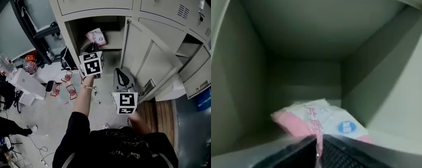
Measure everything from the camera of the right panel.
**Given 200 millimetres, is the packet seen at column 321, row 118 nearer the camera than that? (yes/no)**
Yes

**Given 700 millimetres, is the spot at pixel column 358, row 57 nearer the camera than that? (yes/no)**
Yes

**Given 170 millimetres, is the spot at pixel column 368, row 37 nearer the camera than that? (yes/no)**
No

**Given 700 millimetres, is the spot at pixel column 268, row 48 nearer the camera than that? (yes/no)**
Yes

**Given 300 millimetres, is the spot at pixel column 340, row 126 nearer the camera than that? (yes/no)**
Yes

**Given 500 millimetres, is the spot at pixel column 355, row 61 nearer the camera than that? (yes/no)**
Yes

